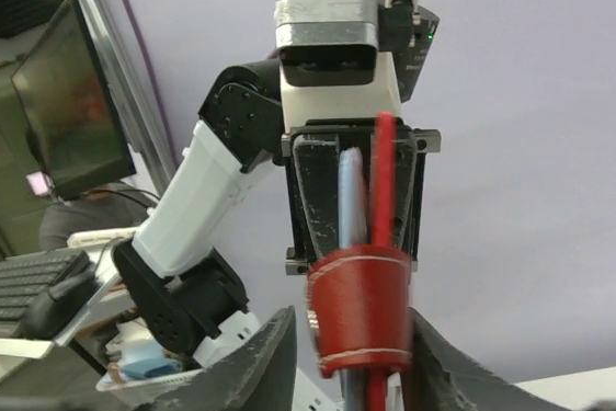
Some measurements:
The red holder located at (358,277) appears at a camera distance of 112 mm.
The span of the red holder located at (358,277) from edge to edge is 23 mm.
